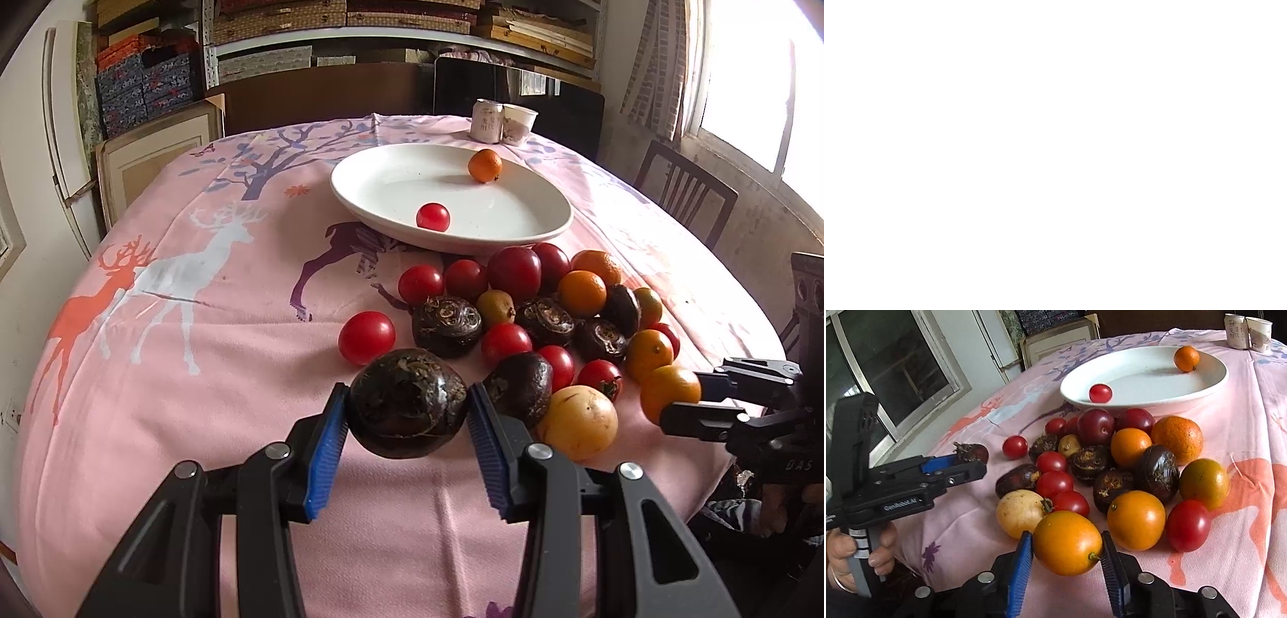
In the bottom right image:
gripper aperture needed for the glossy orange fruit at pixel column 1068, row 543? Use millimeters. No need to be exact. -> Roughly 38 millimeters
